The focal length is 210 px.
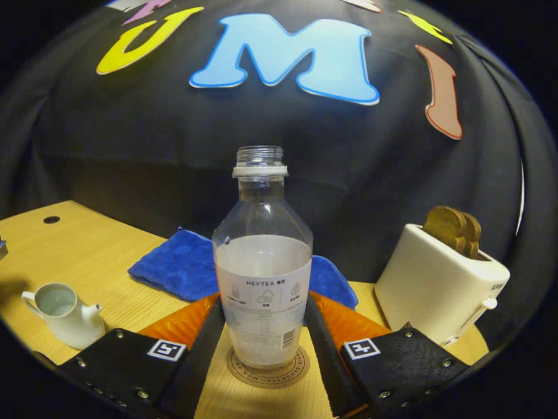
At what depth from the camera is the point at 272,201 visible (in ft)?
0.360

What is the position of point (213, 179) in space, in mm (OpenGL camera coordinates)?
(-111, 58, -324)

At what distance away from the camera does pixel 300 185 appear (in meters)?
0.319

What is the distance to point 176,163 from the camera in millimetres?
320

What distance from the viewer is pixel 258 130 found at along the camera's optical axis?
0.300 metres

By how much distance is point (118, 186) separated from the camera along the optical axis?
34.1 cm

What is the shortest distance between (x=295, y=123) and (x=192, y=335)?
1.075 ft

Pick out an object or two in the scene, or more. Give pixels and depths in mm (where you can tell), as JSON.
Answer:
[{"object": "crumpled blue cloth", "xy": [180, 265], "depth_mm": 247}, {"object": "cream toaster", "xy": [440, 281]}, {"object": "round brown coaster", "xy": [270, 375]}, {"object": "light wooden desk", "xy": [92, 255]}, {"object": "small white ceramic teapot", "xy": [64, 313]}, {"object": "clear plastic water bottle", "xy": [262, 274]}]

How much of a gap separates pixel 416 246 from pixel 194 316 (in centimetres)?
28.1

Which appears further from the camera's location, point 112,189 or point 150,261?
point 112,189

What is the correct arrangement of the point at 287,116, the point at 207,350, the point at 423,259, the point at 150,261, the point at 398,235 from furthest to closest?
the point at 398,235, the point at 287,116, the point at 150,261, the point at 423,259, the point at 207,350

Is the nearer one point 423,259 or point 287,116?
point 423,259

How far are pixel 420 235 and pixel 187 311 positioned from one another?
0.288 m

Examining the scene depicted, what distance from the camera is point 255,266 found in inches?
3.74

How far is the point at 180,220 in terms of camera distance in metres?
0.350

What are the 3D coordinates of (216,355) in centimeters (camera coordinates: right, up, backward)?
(-5.7, -16.5, -13.8)

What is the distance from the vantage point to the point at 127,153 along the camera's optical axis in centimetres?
31.9

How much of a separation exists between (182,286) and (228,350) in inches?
4.36
